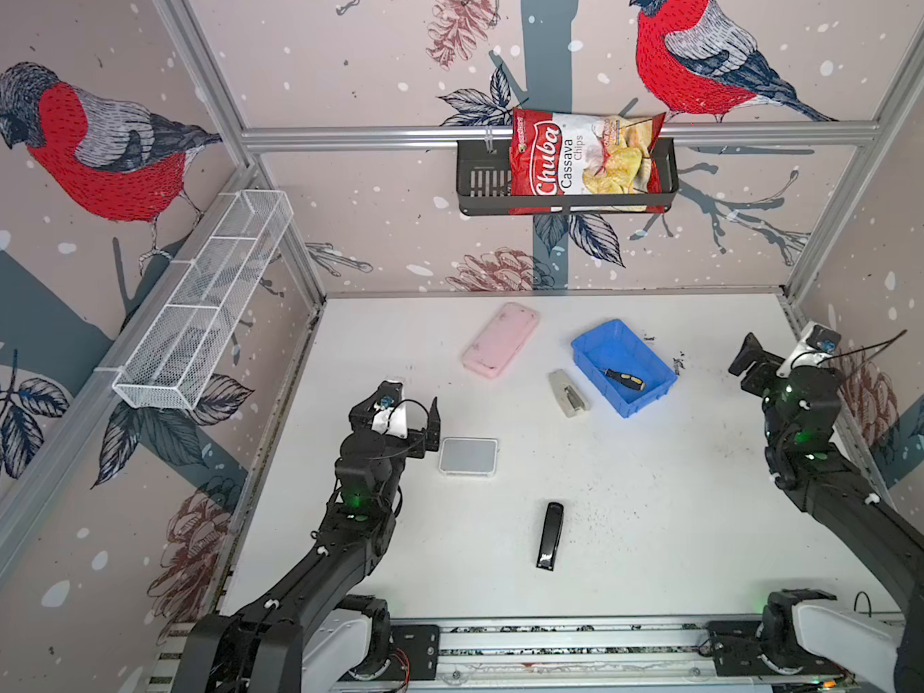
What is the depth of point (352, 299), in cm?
125.7
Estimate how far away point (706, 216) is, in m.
1.125
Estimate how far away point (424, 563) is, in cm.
84.5
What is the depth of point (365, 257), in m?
1.198
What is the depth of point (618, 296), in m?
1.258
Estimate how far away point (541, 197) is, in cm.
89.9
